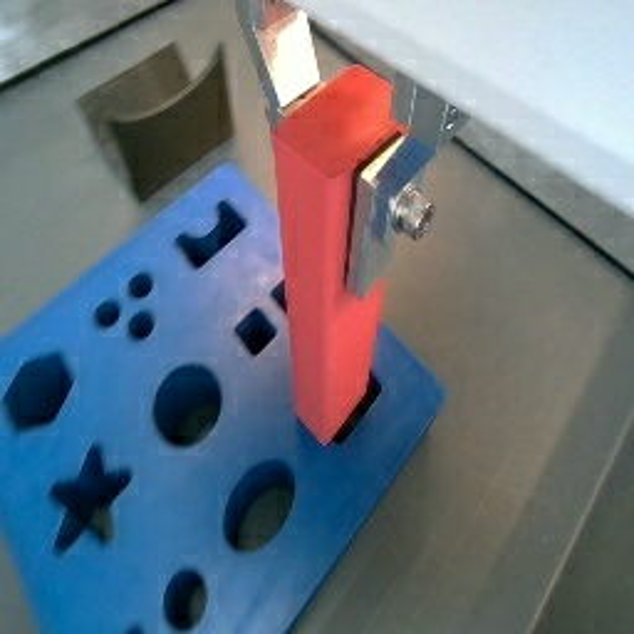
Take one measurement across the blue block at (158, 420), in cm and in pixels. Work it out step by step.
True size ≈ 22.6 cm
Opposite edges: (50, 306), (316, 586)
Size in the image = √((316 − 50)² + (586 − 306)²) = 386 px
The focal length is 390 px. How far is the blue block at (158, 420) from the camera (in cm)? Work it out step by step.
Depth = focal length × true size ÷ size in the image = 390 × 22.6 ÷ 386 = 22.8 cm
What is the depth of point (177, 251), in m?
0.291
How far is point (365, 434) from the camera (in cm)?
23.4
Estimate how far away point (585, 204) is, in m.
0.358
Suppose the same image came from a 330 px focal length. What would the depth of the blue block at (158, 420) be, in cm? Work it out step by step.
Depth = focal length × true size ÷ size in the image = 330 × 22.6 ÷ 386 = 19.3 cm
